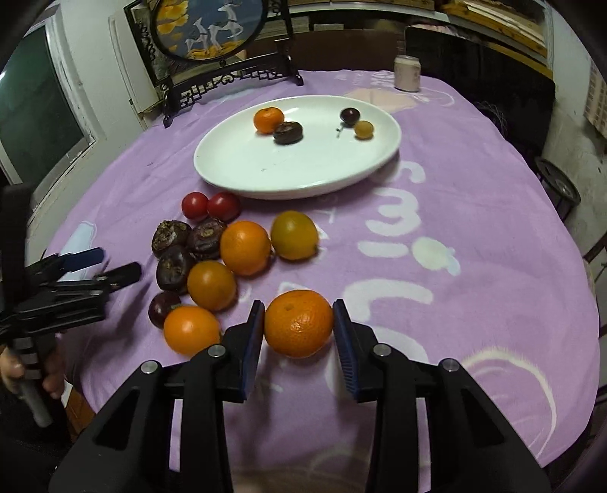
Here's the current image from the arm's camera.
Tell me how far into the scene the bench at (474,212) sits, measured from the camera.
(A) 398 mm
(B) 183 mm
B
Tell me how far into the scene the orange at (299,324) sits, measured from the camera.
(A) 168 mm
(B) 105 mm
B
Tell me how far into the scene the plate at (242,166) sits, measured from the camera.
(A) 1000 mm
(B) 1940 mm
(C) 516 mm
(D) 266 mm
D
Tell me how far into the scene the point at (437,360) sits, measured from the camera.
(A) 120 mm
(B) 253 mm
A
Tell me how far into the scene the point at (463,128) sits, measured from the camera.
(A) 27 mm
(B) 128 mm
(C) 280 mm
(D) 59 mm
C
